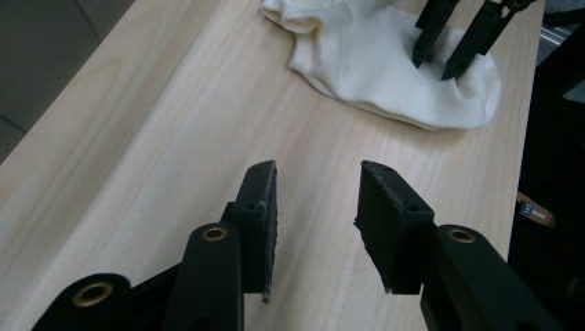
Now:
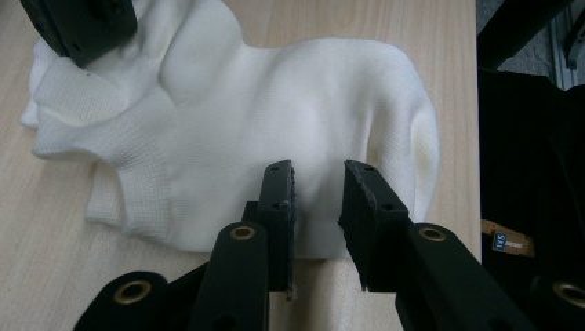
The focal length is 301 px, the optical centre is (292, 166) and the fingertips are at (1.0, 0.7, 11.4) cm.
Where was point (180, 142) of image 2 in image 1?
[352, 36]
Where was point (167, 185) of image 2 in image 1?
[341, 56]
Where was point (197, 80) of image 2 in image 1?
[367, 8]
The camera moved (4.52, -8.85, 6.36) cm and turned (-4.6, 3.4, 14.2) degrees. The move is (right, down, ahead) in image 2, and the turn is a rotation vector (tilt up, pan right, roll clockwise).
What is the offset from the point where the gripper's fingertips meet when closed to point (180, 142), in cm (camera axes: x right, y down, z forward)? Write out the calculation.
Match in image 1: (352, 36)
Lens distortion: small
Corrected for the turn = (352, 36) rotated by (4.6, -3.4, -14.2) degrees = (298, -2)
Parallax in y = -2 - 142 = -144 px
Pixels from centre = -2 - 166 = -168 px
Depth = (focal length × move down - pixels from centre × move ahead) / parallax = (301 × (-8.85) - (-168) × 6.36) / (-144) = (-2663.85 - (-1068.48)) / (-144) = -1595.37 / (-144) = 11.1 cm
Right of the camera = (x - centre x) × depth / focal length = (180 - 292) × 11.1 / 301 = -4.1 cm
Down from the camera = (y - centre y) × depth / focal length = (142 - 166) × 11.1 / 301 = -0.9 cm
From the fingertips = (right, down, depth) - fingertips = (-4.1, -0.9, 11.1) - (1.0, 0.7, 11.4) = (-5.1, -1.6, -0.3) cm
Is that point where the fingertips would close? no
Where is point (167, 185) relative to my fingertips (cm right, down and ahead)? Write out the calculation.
Match in image 1: (341, 56)
Lens distortion: small
Corrected for the turn = (341, 56) rotated by (4.6, -3.4, -14.2) degrees = (292, 22)
Parallax in y = 22 - 185 = -163 px
Pixels from centre = 22 - 166 = -144 px
Depth = (focal length × move down - pixels from centre × move ahead) / parallax = (301 × (-8.85) - (-144) × 6.36) / (-163) = (-2663.85 - (-915.84)) / (-163) = -1748.01 / (-163) = 10.7 cm
Right of the camera = (x - centre x) × depth / focal length = (167 - 292) × 10.7 / 301 = -4.4 cm
Down from the camera = (y - centre y) × depth / focal length = (185 - 166) × 10.7 / 301 = 0.7 cm
From the fingertips = (right, down, depth) - fingertips = (-4.4, 0.7, 10.7) - (1.0, 0.7, 11.4) = (-5.4, 0.0, -0.7) cm
Is that point where the fingertips would close? no
